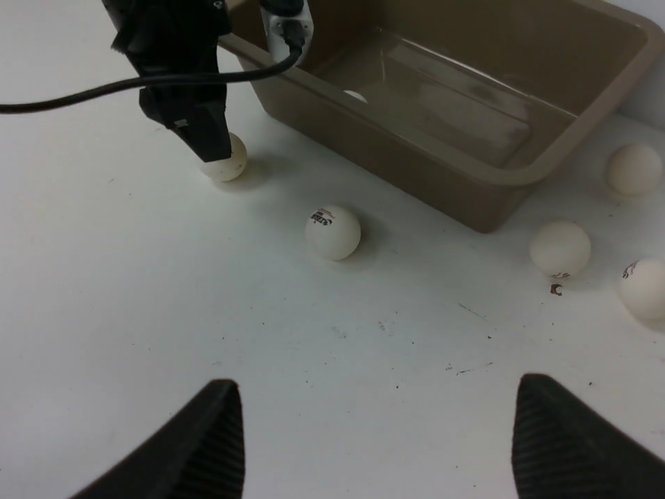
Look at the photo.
Determine whether pixel (249, 229) is positioned at a distance of less than 30 in from the camera.
1: Yes
2: No
Answer: 1
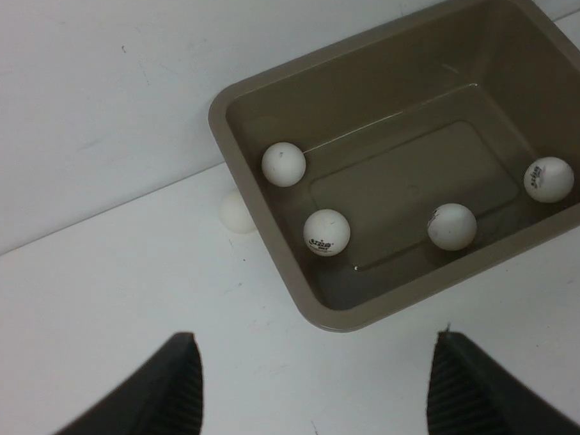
Determine whether pixel (428, 52) is positioned at a distance of less than 50 in from the camera.
1: No
2: Yes
Answer: 2
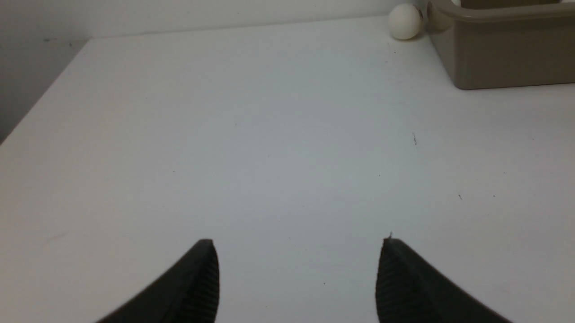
Determine whether pixel (193, 49) is positioned at a distance of less than 14 in from the camera.
1: Yes
2: No
Answer: 2
